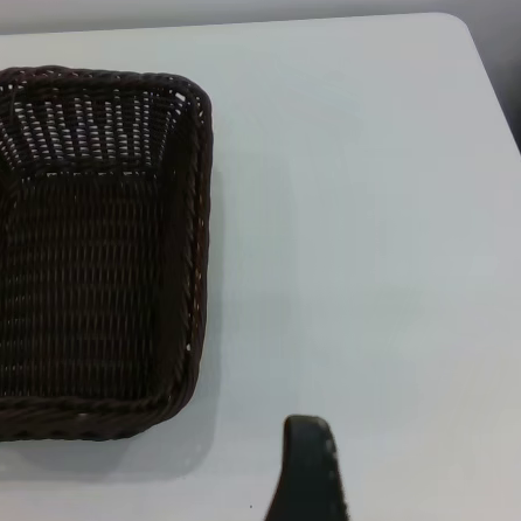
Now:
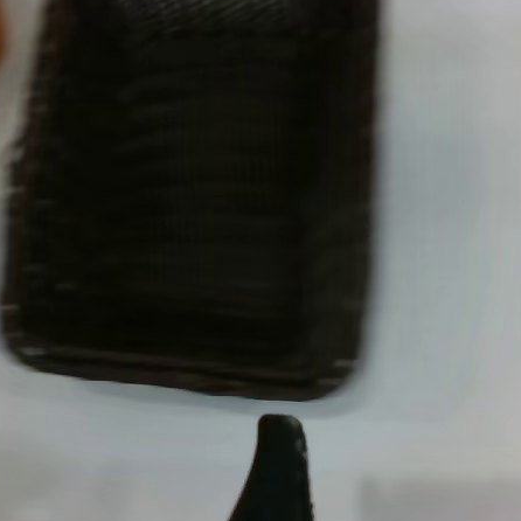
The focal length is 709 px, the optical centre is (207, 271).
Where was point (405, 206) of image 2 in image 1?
[241, 299]
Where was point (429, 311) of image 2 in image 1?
[264, 380]
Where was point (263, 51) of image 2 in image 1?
[122, 188]
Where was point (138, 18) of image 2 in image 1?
[16, 163]
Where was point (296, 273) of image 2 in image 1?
[151, 356]
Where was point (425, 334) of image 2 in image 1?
[263, 399]
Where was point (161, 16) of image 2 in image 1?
[37, 162]
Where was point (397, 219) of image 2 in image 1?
[235, 309]
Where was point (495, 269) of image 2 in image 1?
[315, 344]
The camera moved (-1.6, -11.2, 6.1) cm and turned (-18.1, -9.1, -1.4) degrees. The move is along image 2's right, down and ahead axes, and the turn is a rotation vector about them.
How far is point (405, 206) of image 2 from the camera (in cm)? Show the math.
Match in image 1: (241, 299)
Lens distortion: small
Corrected for the turn = (241, 299) rotated by (18.1, 9.1, 1.4) degrees = (362, 70)
Shift in y = 70 − 206 = -136 px
Pixels from centre = 70 − 271 = -201 px
Depth = (focal length × move down − pixels from centre × move ahead) ÷ shift = (709 × (-11.2) − (-201) × 6.1) ÷ (-136) = (-7940.8 − (-1226.1)) ÷ (-136) = -6714.7 ÷ (-136) = 49.4 cm
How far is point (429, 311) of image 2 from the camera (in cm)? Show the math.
Match in image 1: (264, 380)
Lens distortion: small
Corrected for the turn = (264, 380) rotated by (18.1, 9.1, 1.4) degrees = (381, 156)
Shift in y = 156 − 311 = -155 px
Pixels from centre = 156 − 271 = -115 px
Depth = (focal length × move down − pixels from centre × move ahead) ÷ shift = (709 × (-11.2) − (-115) × 6.1) ÷ (-155) = (-7940.8 − (-701.5)) ÷ (-155) = -7239.3 ÷ (-155) = 46.7 cm
